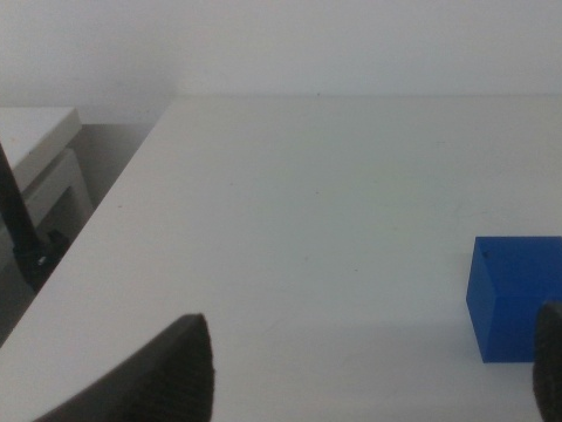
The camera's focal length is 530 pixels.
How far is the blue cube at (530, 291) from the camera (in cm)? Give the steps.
True size ≈ 6.8 cm
Endpoints: (530, 237), (530, 361)
Size in pixels = 361 − 237 = 124 px
Distance from the camera = focal length × true size / size in pixels = 530 × 6.8 / 124 = 29.1 cm
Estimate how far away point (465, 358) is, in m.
0.297
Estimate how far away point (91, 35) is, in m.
0.580
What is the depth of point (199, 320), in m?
0.113
